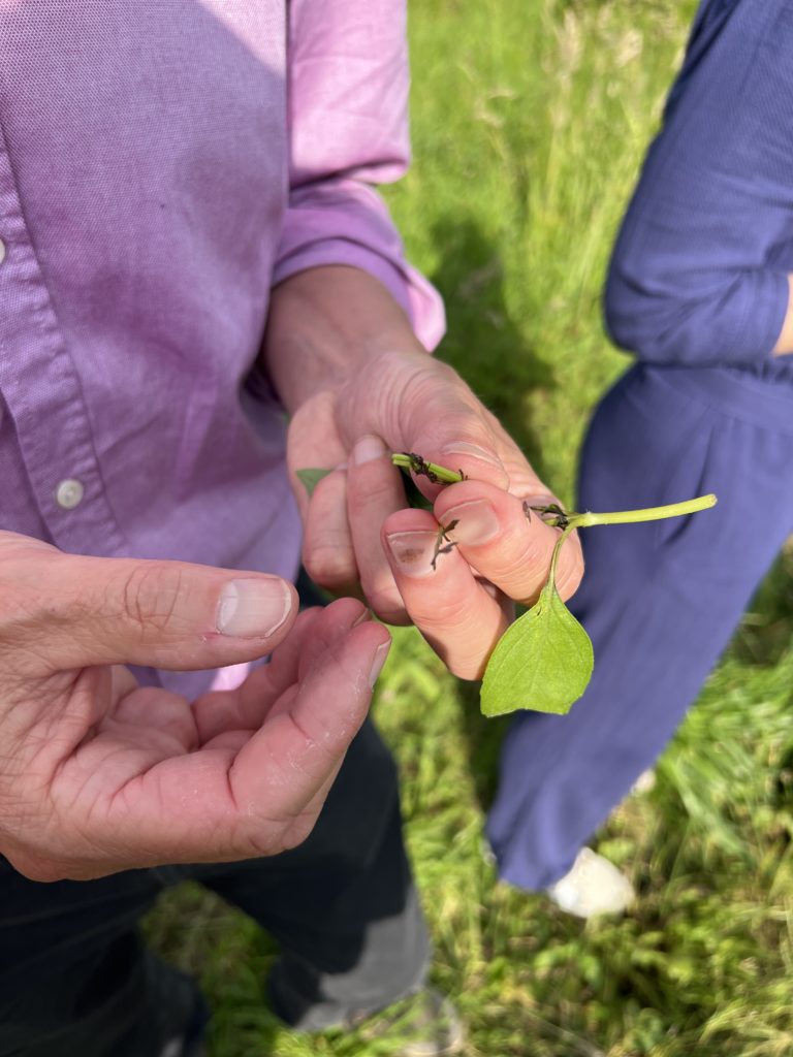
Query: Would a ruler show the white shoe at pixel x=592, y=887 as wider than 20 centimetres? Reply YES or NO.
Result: NO
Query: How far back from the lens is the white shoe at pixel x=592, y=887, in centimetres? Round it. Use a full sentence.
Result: In this image, the depth of the white shoe at pixel x=592, y=887 is roughly 141 centimetres.
